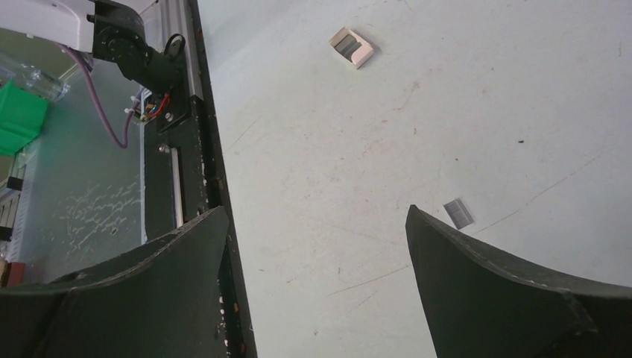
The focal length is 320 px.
Input: Estimate the real-world distance between the spot at column 493, row 65 and the spot at column 112, row 124. Round it.
Output: 66 cm
Input: How far away does the spot at column 493, row 65 sit from the point where this was shot? Round it.
Output: 33 cm
Input: Would the spot at column 378, row 212 be more than 20 cm from the camera in this shot? (yes/no)
Output: yes
Input: For this image, determine the depth of the spot at column 399, row 265. Round it.
Output: 30 cm
Input: What's the distance from my viewpoint to the spot at column 92, row 124? Round it.
Output: 66 cm
Input: Does the spot at column 432, row 27 lie beyond 70 cm of the camera? (yes/no)
Output: no
Input: How far off is the spot at column 112, row 124 from whoever took this picture? Round it.
Output: 63 cm
Input: How far from the camera would you say the spot at column 280, row 186 is? Round it.
Output: 39 cm
